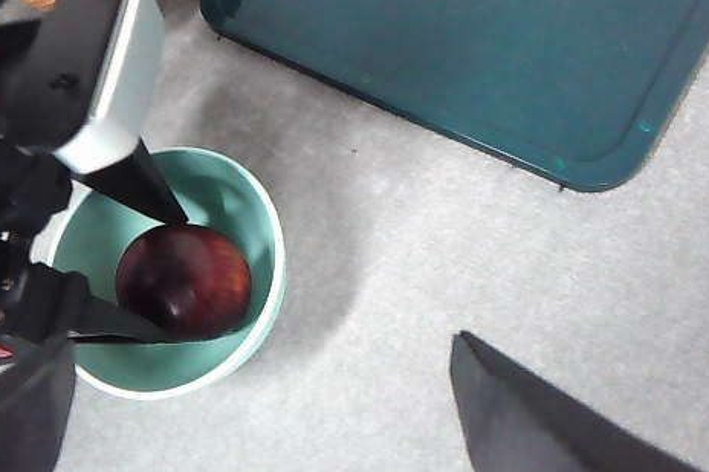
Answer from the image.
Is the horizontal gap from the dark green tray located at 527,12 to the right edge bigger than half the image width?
No.
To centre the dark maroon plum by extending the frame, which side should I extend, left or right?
Left.
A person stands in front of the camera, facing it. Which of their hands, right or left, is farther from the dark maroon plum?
Left.
